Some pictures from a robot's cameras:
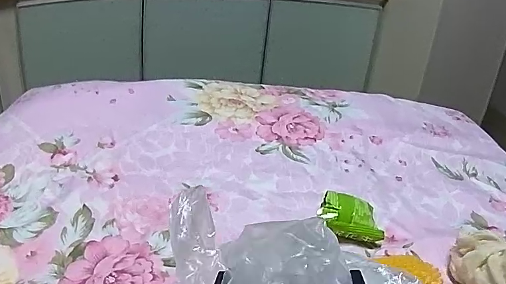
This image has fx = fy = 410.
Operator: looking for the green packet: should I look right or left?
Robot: right
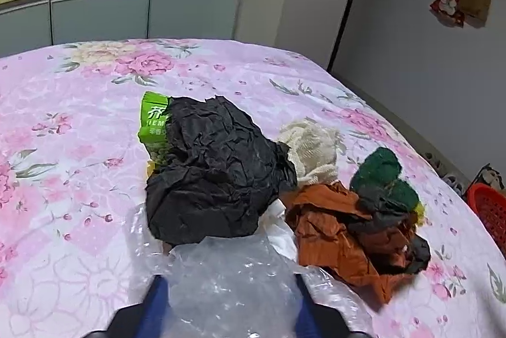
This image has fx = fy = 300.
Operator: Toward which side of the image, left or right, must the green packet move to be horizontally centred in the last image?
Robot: right
